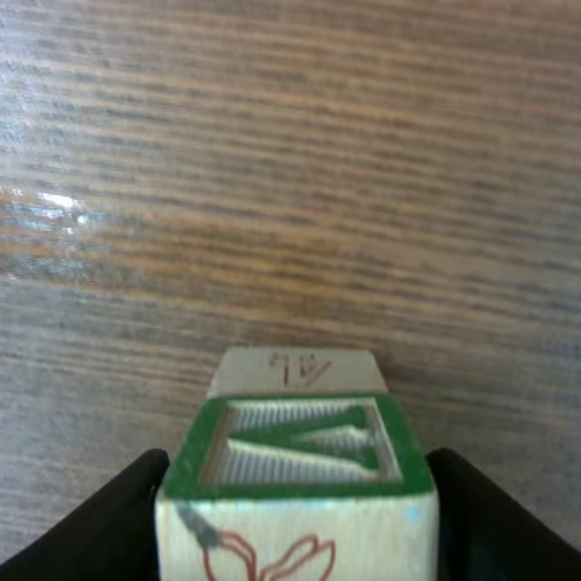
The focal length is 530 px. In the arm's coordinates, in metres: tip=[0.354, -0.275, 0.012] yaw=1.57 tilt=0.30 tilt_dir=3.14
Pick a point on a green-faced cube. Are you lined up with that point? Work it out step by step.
Green-faced cube: at (297, 494)
Where the gripper would land: (300, 428)
Offset right in the image ≈ 0.000 m
Offset up in the image ≈ 0.013 m, after correcting for the viewing angle (in raw pixels, the point is below the landing spot)
Image right, in the arm's axes = (cos(yaw), sin(yaw)) = (cos(1.57), sin(1.57)) = (0.001, 1.000)
Image up, in the arm's axes = (-sin(yaw), cos(yaw)) = (-1.000, 0.001)
Move = offset right · image right + offset up · image up = 0.000 · (0.001, 1.000) + 0.013 · (-1.000, 0.001) = (-0.013, 0.000) m
Target = tip + move = (0.354, -0.275) + (-0.013, 0.000) = (0.341, -0.275) m
Length of the move = √((-0.013)² + 0.000²) = 0.013 m
Lined up (within 0.02 m)? 0.013 < 0.02, so yes
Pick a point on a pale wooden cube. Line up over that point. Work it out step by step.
Pale wooden cube: at (262, 370)
Where the gripper would land: (300, 428)
Offset right in the image ≈ -0.007 m
Offset up in the image ≈ 0.018 m
Image right, in the arm's axes = (cos(yaw), sin(yaw)) = (cos(1.57), sin(1.57)) = (0.001, 1.000)
Image up, in the arm's axes = (-sin(yaw), cos(yaw)) = (-1.000, 0.001)
Move = offset right · image right + offset up · image up = -0.007 · (0.001, 1.000) + 0.018 · (-1.000, 0.001) = (-0.018, -0.007) m
Target = tip + move = (0.354, -0.275) + (-0.018, -0.007) = (0.336, -0.282) m
Length of the move = √((-0.018)² + (-0.007)²) = 0.019 m
Lined up before the move (within 0.02 m)? 0.019 < 0.02, so yes
